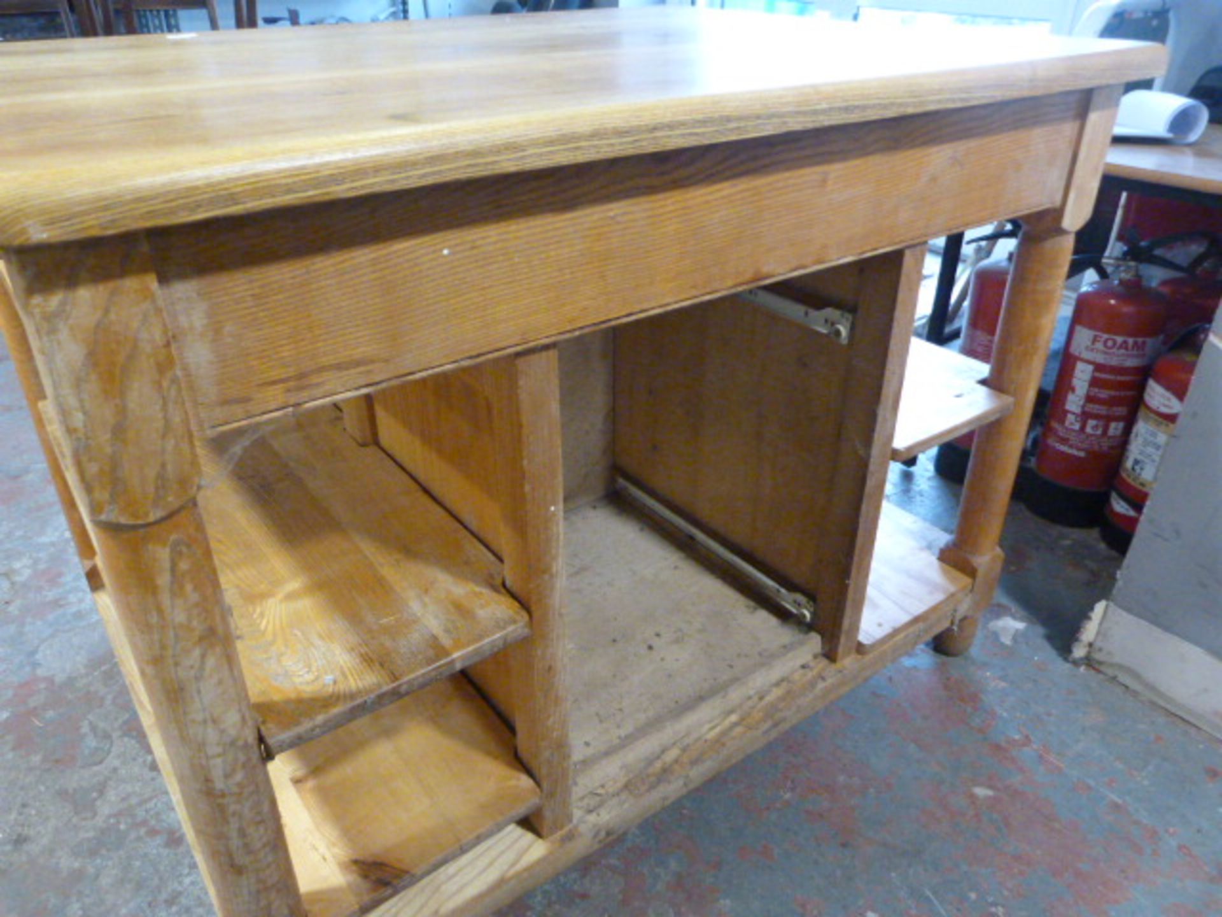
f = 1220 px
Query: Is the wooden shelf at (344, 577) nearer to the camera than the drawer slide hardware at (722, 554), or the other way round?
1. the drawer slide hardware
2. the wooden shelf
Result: 2.
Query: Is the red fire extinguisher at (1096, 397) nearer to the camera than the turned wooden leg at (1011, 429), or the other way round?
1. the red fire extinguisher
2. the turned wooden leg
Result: 2.
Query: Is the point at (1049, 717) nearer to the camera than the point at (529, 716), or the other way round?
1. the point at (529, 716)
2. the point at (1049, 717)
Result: 1.
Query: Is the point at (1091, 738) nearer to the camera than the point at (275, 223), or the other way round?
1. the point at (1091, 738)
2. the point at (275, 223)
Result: 2.
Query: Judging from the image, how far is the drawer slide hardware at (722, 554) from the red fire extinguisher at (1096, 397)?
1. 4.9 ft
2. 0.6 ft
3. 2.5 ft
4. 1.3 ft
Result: 3.
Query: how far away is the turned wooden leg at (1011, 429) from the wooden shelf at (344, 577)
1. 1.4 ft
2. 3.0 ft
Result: 2.
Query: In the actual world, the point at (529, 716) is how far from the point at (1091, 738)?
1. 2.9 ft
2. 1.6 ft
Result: 1.
